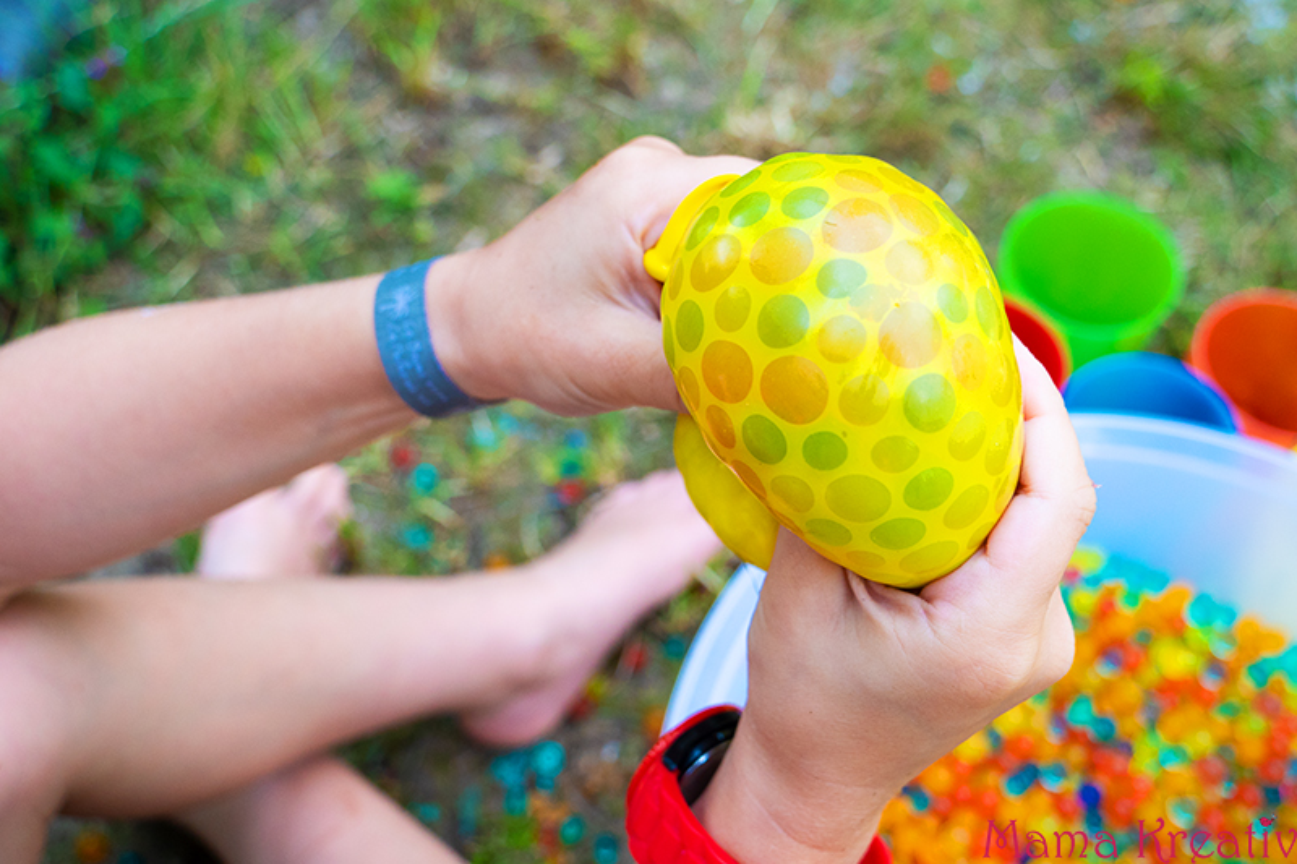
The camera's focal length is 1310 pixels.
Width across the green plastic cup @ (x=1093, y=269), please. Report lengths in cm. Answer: about 8.0 cm
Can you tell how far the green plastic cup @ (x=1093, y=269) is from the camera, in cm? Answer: about 57.3 cm
